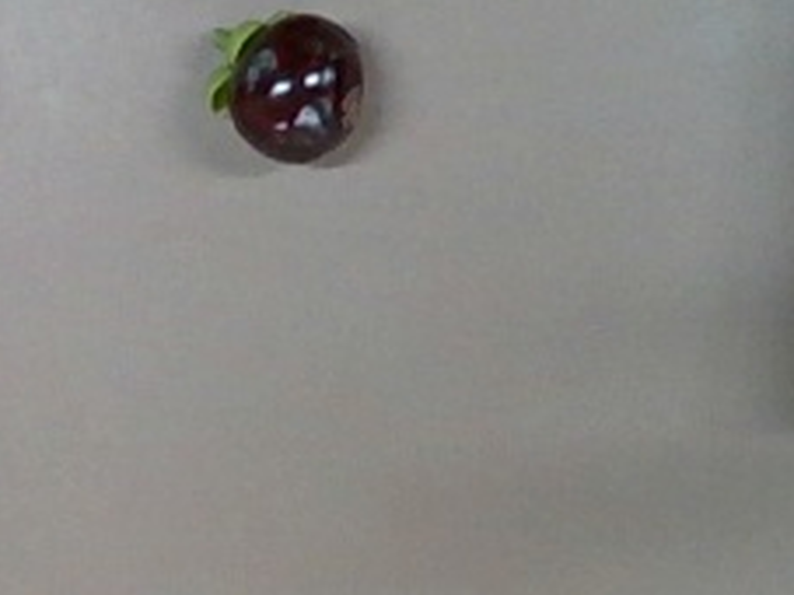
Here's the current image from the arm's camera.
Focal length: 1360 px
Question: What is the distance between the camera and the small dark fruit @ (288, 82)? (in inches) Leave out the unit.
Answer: 21.7

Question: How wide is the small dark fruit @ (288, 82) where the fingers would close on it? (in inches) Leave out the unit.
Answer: 2.5

